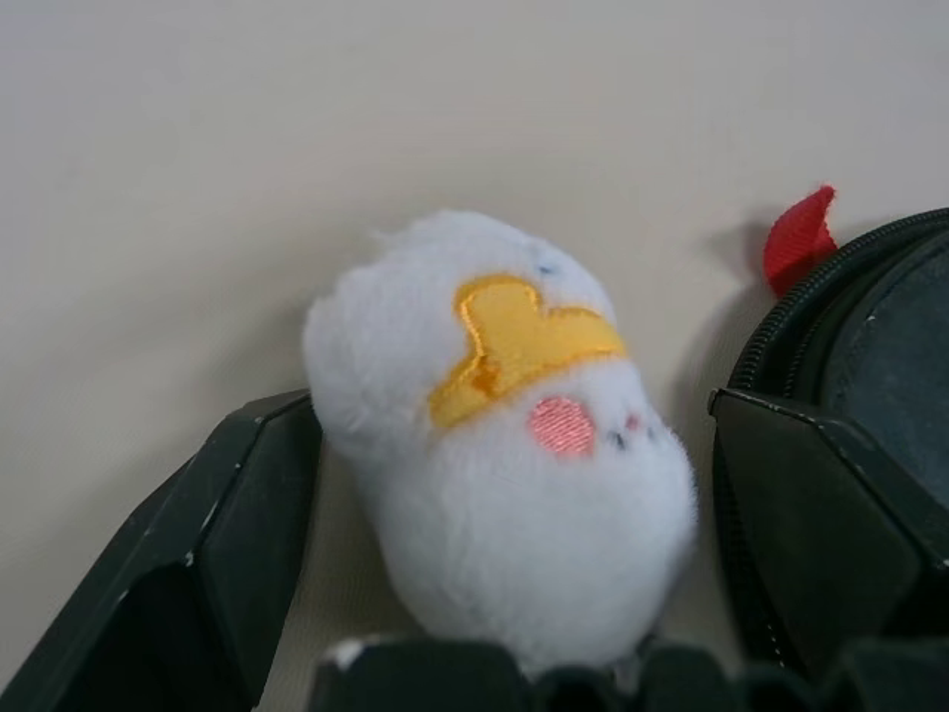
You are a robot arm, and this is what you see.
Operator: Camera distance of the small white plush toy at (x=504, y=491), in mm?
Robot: 72 millimetres
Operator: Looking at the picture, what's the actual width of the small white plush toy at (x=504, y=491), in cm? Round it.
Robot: 4 centimetres
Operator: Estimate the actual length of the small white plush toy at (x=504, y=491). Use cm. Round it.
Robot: 7 centimetres
